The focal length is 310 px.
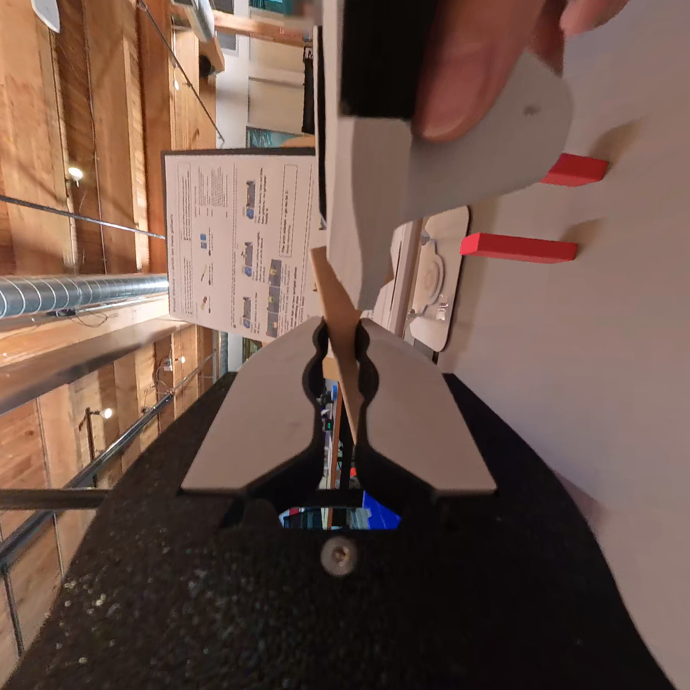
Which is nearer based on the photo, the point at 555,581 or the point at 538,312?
the point at 555,581

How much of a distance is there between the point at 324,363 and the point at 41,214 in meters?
3.596

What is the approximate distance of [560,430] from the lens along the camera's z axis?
26.8cm

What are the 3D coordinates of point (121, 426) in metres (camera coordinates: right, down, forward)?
(-3.177, 1.164, 4.290)

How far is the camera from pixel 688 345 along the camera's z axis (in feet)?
0.604

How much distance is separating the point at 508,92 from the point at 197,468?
10.7 centimetres

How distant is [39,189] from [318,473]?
3.889 meters

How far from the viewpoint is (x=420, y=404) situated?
8.3cm

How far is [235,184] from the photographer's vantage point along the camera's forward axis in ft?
1.565

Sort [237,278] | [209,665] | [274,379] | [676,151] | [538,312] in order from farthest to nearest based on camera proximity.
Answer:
[237,278], [538,312], [676,151], [274,379], [209,665]

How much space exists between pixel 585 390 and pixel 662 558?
0.111 meters

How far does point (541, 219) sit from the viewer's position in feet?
1.005

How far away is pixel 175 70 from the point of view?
4705 mm

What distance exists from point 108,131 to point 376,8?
200.48 inches

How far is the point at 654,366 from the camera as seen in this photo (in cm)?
20.1

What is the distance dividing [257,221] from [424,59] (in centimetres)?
46.6

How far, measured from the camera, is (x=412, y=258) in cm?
40.2

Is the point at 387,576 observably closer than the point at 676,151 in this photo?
Yes

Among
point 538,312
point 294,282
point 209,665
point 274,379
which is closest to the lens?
point 209,665

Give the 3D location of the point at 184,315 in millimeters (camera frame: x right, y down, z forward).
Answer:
(-311, -56, 586)

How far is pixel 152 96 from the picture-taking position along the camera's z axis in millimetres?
4388

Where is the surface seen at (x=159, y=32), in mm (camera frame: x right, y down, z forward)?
(-2333, -3934, 3835)

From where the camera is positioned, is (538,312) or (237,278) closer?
(538,312)
